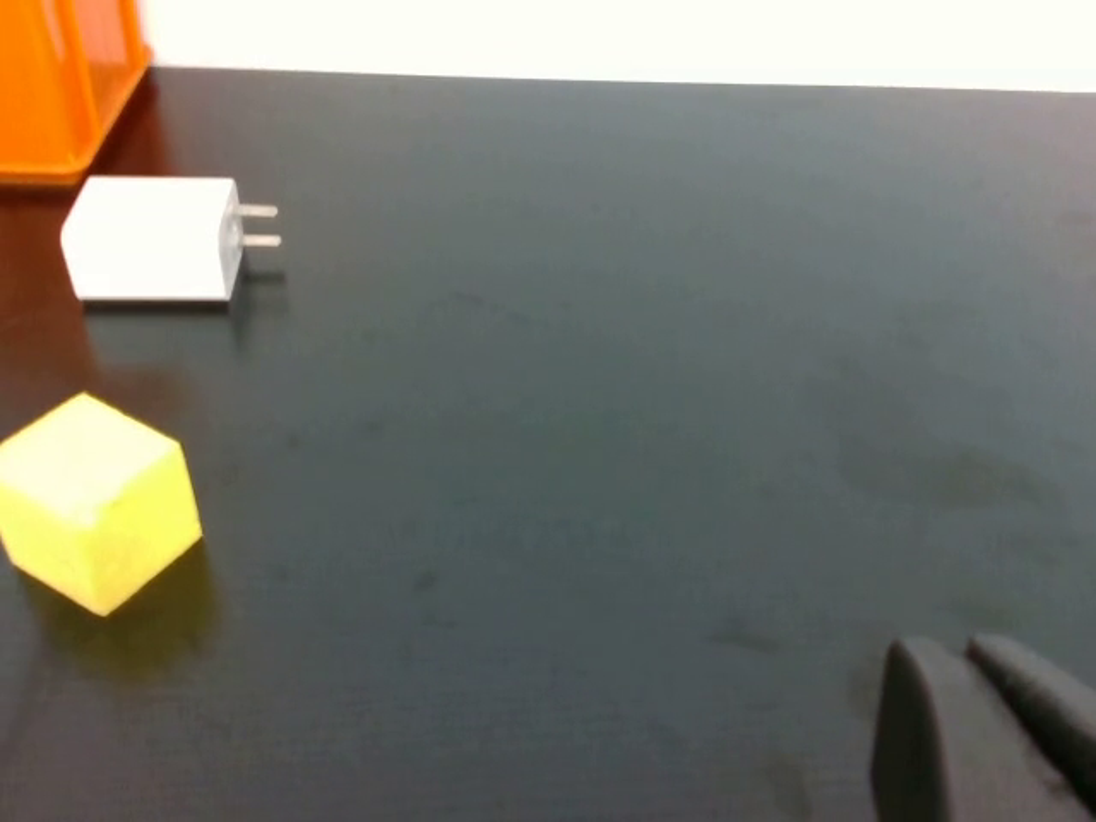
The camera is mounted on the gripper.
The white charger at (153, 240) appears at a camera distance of 14.5 inches.
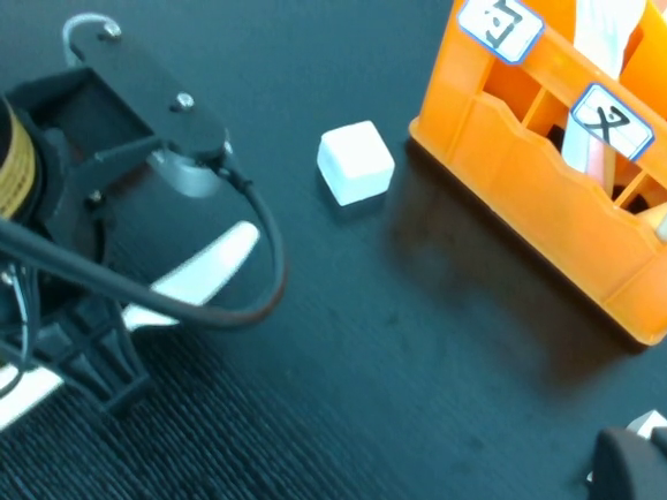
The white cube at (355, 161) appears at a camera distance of 16.1 inches.
